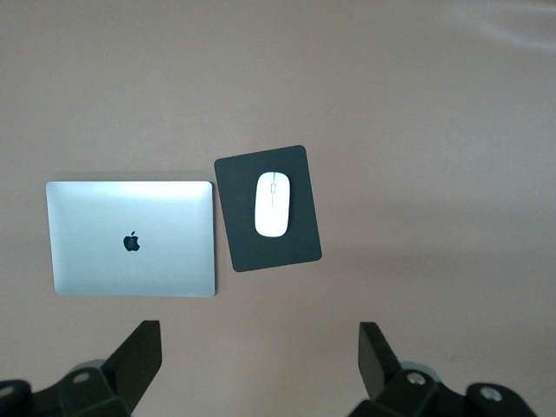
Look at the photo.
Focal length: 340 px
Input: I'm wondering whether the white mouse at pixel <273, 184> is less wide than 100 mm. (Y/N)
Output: Y
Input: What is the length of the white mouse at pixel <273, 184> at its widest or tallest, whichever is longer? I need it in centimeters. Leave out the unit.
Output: 11
